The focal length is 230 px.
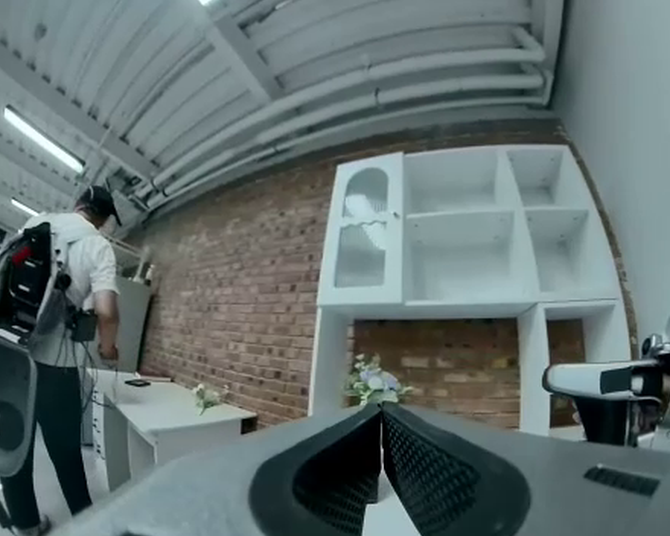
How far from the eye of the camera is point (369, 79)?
110.1 centimetres

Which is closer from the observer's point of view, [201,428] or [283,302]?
[201,428]

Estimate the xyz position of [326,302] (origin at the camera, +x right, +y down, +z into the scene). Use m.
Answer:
(-0.029, 0.114, 0.765)

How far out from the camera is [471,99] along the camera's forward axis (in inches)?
42.58

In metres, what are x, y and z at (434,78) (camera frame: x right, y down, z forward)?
(0.559, -1.185, 1.125)

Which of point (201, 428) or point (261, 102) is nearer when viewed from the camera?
point (201, 428)

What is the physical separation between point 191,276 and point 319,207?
1.227 metres

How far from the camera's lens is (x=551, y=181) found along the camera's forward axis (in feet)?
2.403

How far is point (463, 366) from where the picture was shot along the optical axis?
75.4 centimetres

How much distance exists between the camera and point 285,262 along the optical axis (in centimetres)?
135.9

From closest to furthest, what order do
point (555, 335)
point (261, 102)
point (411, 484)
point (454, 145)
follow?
point (411, 484), point (555, 335), point (454, 145), point (261, 102)

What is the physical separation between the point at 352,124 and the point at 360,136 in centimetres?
15.8

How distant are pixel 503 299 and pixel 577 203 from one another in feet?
1.731

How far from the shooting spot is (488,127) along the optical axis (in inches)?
45.07

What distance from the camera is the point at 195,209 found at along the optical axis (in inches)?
87.72

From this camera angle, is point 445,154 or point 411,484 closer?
point 411,484

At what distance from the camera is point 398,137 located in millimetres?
1399

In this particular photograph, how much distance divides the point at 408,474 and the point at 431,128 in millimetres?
1708

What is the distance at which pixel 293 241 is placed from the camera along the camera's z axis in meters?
1.396

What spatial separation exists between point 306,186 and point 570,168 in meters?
1.452

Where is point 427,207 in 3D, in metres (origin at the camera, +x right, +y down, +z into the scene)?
(0.420, -0.287, 1.003)

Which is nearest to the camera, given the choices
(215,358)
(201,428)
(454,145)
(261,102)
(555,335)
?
(555,335)

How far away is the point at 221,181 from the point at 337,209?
5.988 ft
